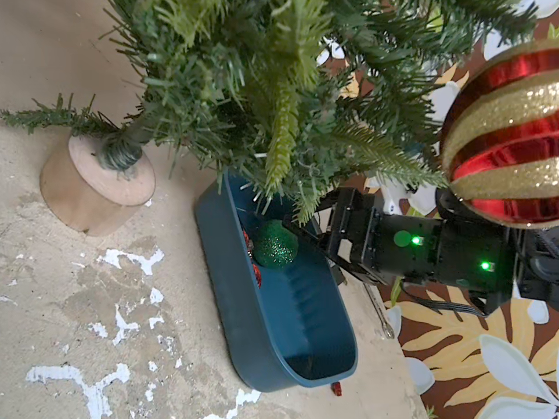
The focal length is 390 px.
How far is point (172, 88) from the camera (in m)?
0.151
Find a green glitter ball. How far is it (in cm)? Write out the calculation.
Location: (276, 241)
Endpoints: (275, 219), (275, 267)
Size in pixels = 267 − 219 = 48 px
Actual size ≈ 5.5 cm
Distance from the camera = focal length × actual size / size in pixels = 390 × 5.5 / 48 = 44.7 cm
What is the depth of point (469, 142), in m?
0.176
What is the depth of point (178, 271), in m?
0.383
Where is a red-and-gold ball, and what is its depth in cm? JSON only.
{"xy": [543, 133], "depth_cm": 15.8}
